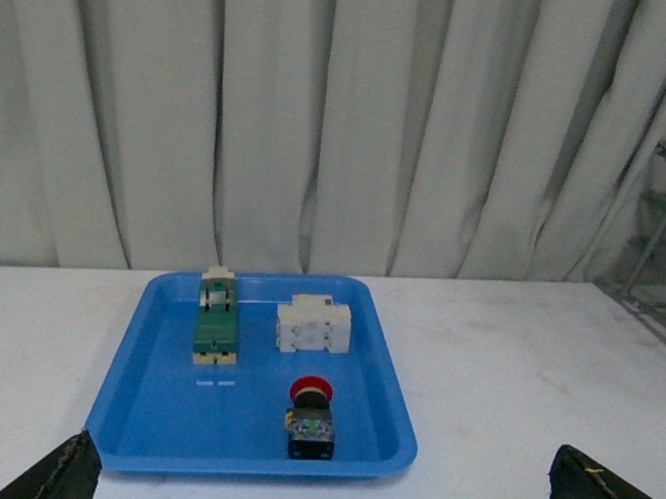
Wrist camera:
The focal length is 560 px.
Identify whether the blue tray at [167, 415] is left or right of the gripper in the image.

Left.

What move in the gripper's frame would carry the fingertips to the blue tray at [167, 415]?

Left 0.096 meters / down 0.255 meters / forward 0.317 meters.

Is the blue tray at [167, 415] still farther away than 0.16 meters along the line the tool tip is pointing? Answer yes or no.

Yes.

